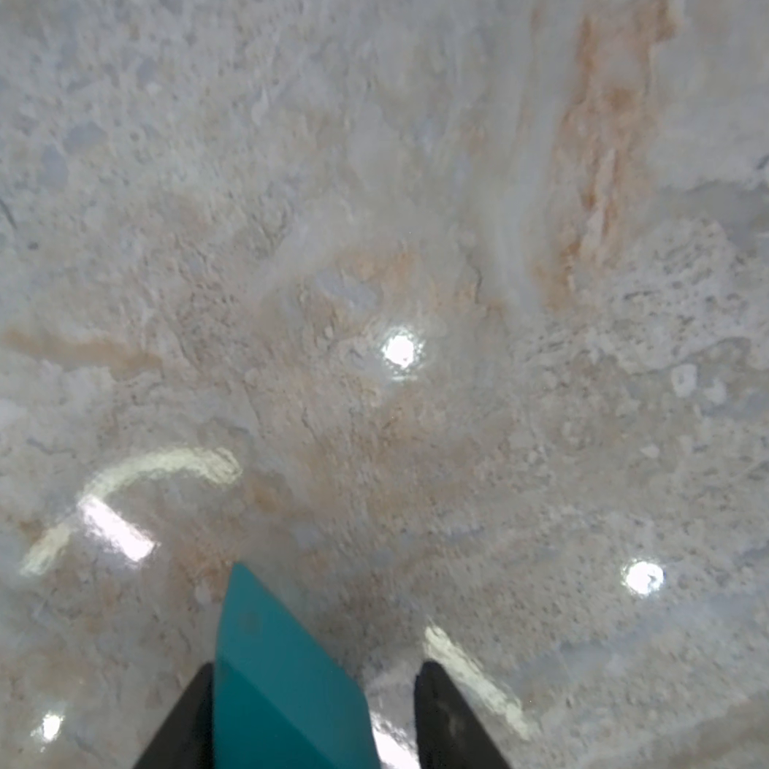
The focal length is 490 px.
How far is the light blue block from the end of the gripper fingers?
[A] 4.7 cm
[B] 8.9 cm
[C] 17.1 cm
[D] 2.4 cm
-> D
